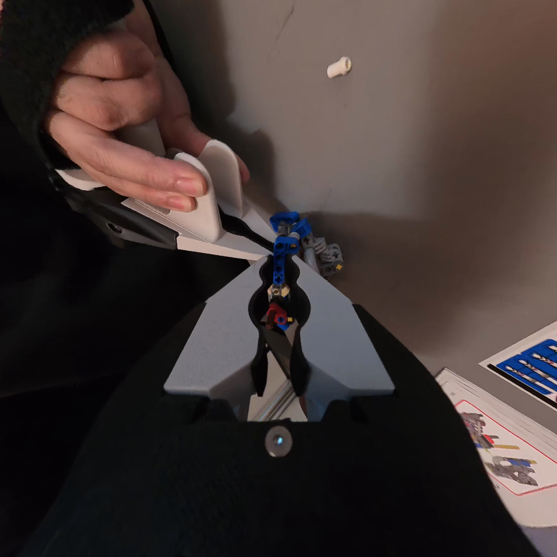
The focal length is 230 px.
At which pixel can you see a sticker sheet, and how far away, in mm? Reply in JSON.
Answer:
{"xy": [536, 376], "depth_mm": 132}

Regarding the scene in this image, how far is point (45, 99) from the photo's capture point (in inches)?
4.05

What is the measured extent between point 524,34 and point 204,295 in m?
0.363

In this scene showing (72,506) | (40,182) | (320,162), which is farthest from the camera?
(40,182)

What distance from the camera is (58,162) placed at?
5.43 inches

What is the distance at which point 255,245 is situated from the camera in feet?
0.515

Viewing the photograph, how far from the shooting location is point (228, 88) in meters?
0.162

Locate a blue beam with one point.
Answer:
[279,267]

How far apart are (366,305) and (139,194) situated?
18.3 centimetres

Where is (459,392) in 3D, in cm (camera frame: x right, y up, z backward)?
(13.8, -8.7, -17.8)

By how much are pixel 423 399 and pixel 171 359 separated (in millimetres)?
72

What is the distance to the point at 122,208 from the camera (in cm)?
14.3

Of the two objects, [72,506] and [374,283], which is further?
[374,283]

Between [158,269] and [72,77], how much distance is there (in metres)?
0.225

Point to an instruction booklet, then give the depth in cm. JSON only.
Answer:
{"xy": [497, 452], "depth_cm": 17.5}

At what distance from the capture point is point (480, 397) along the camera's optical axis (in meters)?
0.169

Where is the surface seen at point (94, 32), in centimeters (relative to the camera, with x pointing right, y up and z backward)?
(-7.6, 10.1, -9.6)

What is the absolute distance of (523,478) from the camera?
0.555ft

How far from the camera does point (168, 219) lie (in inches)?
5.89

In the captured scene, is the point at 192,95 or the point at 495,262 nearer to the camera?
the point at 495,262
